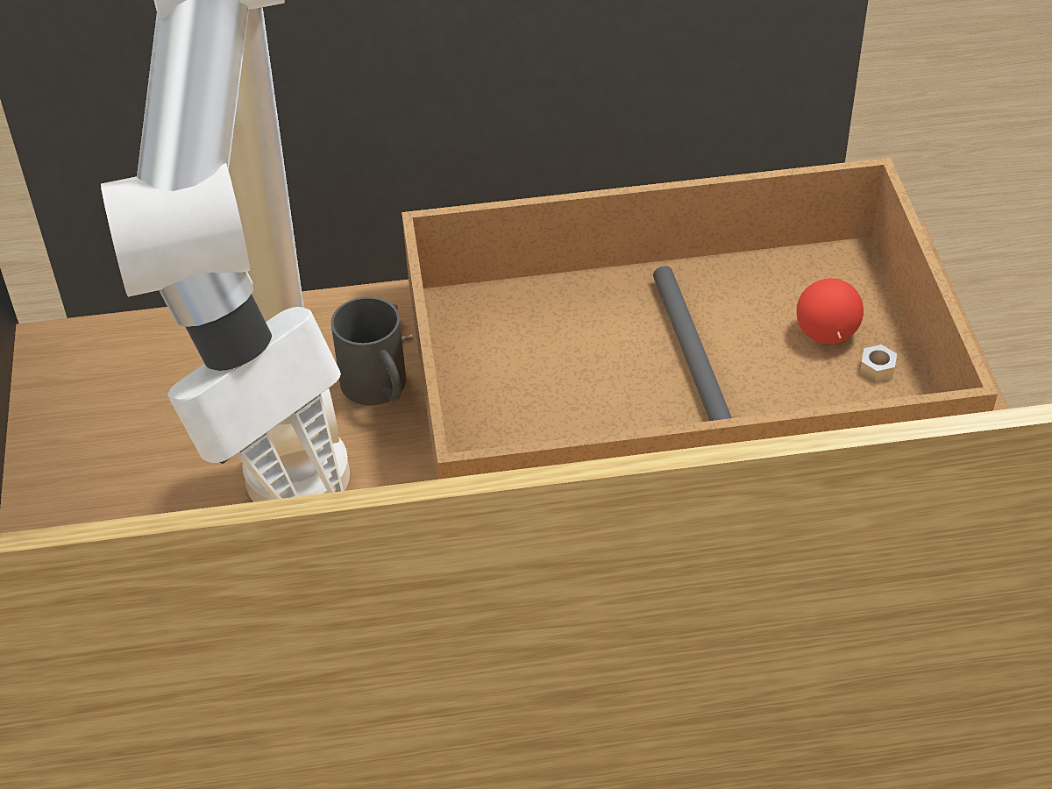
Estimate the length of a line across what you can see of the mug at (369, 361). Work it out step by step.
Real size ~ 12.5 cm
Edges: (362, 297), (375, 404)
Size in the image = sqrt((375 - 362)**2 + (404 - 297)**2) = 108 px
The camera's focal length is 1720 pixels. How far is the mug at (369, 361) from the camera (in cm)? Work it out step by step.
Distance from the camera = focal length * real size / size in the image = 1720 * 12.5 / 108 = 199.1 cm
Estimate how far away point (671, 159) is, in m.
2.519
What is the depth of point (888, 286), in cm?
211.8
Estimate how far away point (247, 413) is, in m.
1.386
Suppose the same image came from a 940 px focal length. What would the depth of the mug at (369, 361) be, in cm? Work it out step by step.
Distance from the camera = focal length * real size / size in the image = 940 * 12.5 / 108 = 108.8 cm
